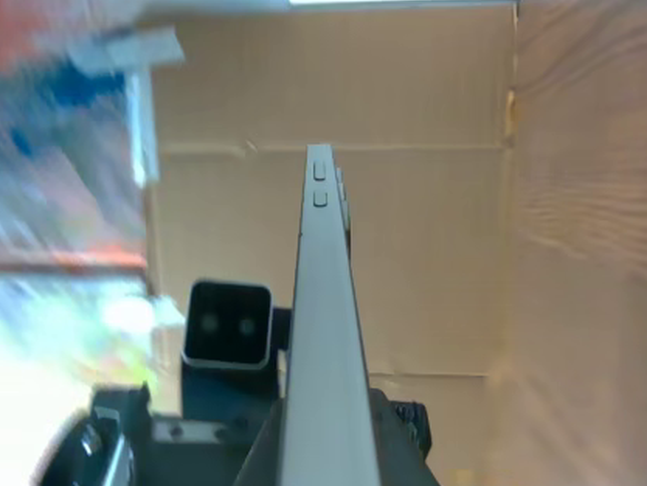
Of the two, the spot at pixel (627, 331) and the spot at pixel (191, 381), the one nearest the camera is the spot at pixel (191, 381).
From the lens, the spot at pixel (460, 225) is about 0.835 m away.
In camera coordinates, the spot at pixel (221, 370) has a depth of 0.242 m.
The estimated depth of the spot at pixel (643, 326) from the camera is 0.423 m.
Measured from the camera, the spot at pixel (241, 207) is 0.861 m away.
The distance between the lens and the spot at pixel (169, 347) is 0.904 m.
